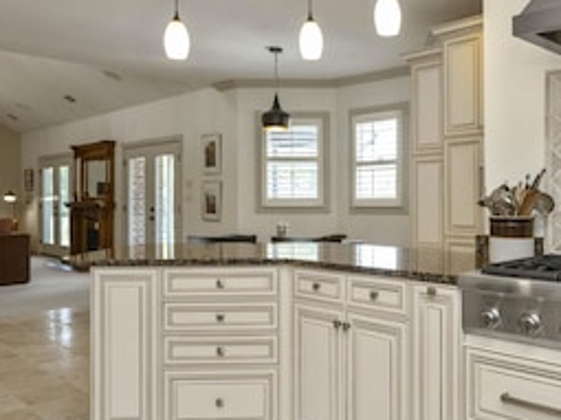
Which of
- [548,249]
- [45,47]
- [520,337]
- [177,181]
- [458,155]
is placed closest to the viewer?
[520,337]

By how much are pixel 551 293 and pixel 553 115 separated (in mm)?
967

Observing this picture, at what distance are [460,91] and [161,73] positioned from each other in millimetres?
4701

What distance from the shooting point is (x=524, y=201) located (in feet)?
7.33

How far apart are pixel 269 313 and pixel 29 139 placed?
12257 millimetres

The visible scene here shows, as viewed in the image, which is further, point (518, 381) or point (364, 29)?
point (364, 29)

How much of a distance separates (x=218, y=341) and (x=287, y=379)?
335 millimetres

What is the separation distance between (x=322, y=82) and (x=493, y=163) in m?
5.15

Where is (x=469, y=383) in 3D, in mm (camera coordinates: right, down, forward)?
(629, 573, 1907)

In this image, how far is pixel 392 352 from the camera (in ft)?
7.18

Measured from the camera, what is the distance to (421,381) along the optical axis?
6.83ft

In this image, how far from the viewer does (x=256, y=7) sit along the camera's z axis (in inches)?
190

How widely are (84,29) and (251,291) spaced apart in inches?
158

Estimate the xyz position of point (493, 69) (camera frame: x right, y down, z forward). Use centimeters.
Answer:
(94, -62, 253)

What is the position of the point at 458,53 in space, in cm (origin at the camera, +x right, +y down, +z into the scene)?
(117, -101, 379)

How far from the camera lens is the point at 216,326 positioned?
2699mm

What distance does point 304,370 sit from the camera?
2590 mm

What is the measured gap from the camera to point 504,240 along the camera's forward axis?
2.20 meters

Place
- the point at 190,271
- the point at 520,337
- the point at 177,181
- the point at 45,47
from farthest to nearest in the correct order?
1. the point at 177,181
2. the point at 45,47
3. the point at 190,271
4. the point at 520,337

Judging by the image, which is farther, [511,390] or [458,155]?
[458,155]

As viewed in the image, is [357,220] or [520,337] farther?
[357,220]

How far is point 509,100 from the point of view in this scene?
8.10 ft

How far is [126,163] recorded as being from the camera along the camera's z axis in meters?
10.2
